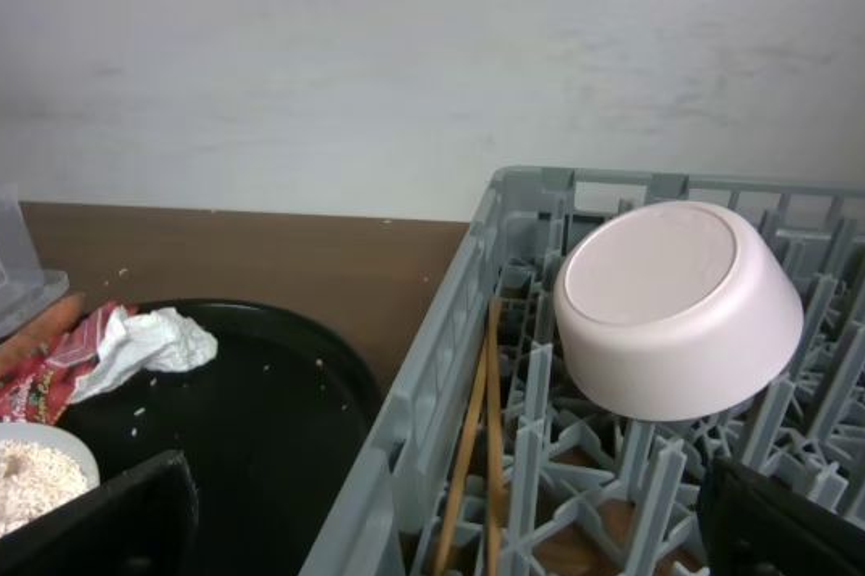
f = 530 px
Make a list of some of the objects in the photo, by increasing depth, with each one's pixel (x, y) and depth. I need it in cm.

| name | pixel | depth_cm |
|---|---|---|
| white bowl | [668, 310] | 23.3 |
| crumpled white napkin | [163, 339] | 37.5 |

